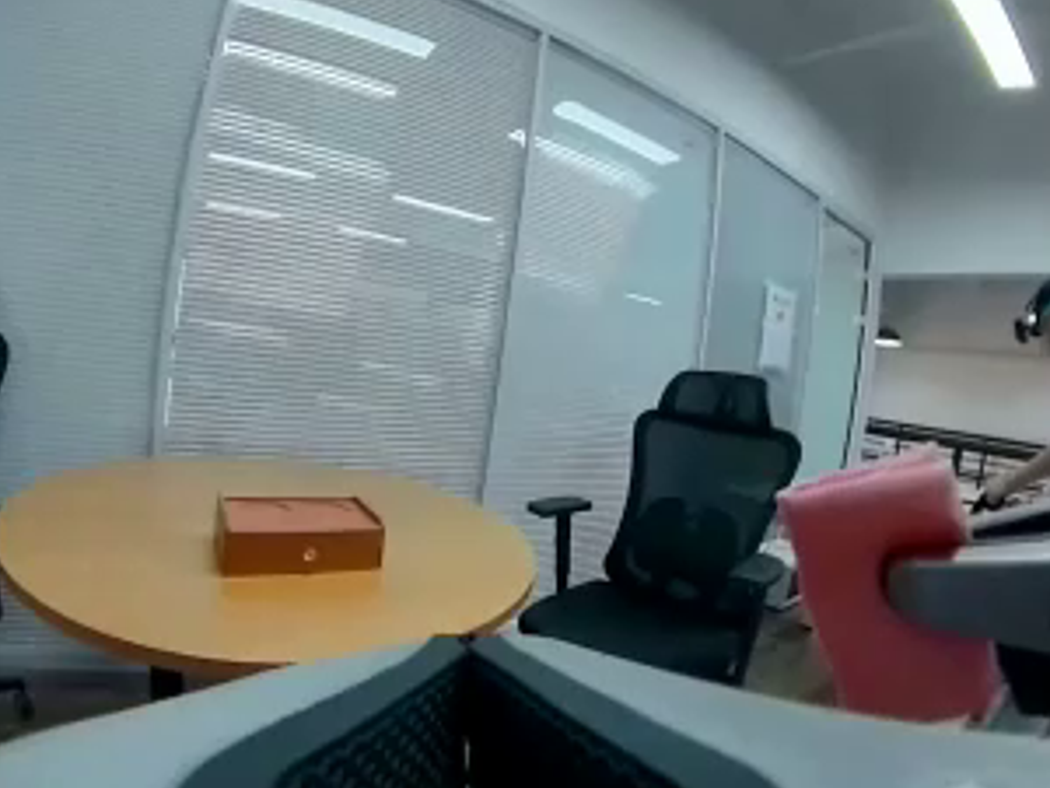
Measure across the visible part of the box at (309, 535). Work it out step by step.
Real span ≈ 25.1 cm
Endpoints: (218, 535), (383, 535)
Span in pixels = 383 − 218 = 165 px
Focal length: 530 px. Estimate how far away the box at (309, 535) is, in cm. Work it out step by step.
Distance from the camera = focal length × real span / span in pixels = 530 × 25.1 / 165 = 80.6 cm
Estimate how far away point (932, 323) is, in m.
3.877
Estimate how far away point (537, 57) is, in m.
1.940
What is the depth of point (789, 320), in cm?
294.5
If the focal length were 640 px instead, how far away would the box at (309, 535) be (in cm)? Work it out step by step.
Distance from the camera = focal length × real span / span in pixels = 640 × 25.1 / 165 = 97.4 cm
